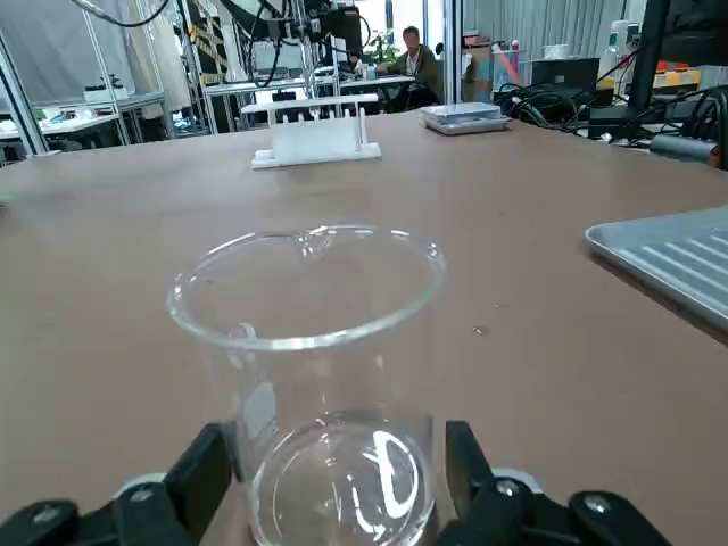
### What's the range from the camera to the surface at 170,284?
36.1 cm

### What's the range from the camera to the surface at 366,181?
61.7 cm

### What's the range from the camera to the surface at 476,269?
33.8 cm

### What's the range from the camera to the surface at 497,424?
19.6 cm

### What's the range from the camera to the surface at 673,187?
47.6 cm

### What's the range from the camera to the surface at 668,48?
94.3 cm

